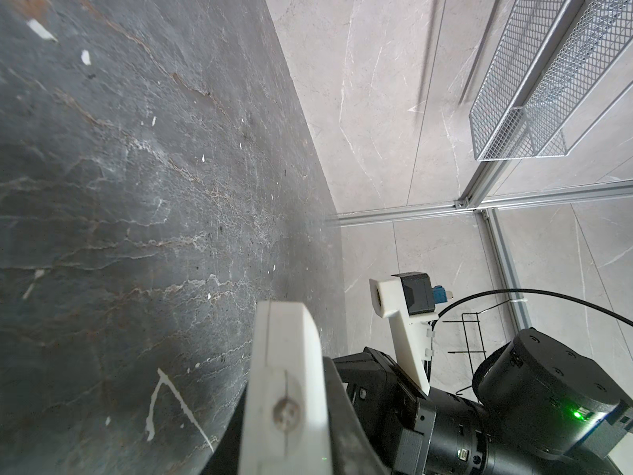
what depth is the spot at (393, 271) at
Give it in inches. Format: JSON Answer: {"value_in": 36.0}
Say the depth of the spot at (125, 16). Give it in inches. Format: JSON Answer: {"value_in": 4.3}
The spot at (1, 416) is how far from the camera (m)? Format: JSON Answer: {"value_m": 0.065}
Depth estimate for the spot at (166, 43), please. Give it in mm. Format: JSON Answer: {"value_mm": 133}
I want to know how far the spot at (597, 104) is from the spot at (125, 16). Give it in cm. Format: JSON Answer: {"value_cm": 75.8}
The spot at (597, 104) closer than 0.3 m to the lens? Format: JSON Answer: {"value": false}
